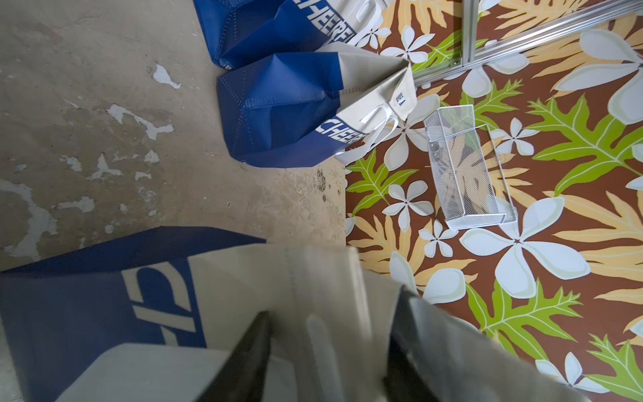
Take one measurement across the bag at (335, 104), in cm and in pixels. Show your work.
True span ≈ 28.0 cm
Opposite edges: (222, 122), (414, 92)
Span in pixels = sqrt((414 - 222)^2 + (122 - 92)^2) = 194 px
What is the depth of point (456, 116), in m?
0.589
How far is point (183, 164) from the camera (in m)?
0.285
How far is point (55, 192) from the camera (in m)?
0.189
